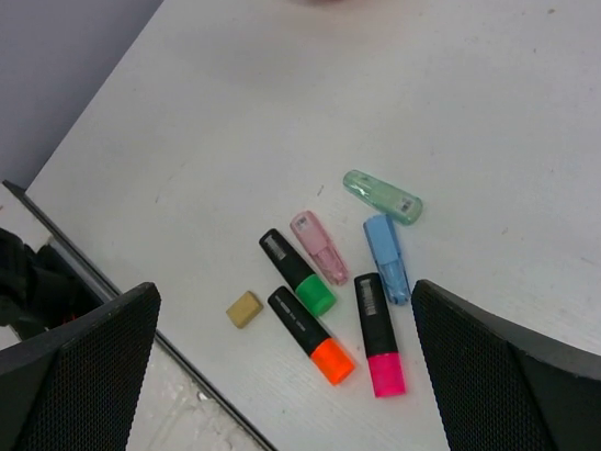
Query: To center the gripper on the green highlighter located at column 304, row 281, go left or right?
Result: Right.
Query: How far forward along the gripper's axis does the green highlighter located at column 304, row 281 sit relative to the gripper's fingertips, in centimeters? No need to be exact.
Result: 14 cm.
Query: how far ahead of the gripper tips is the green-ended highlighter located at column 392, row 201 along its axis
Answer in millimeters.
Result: 196 mm.
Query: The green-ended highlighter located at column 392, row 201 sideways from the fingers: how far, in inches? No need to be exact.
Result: 4 in to the right.
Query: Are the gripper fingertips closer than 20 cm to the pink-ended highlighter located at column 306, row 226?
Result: No.
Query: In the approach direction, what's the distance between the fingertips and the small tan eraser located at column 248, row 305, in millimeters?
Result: 135 mm.
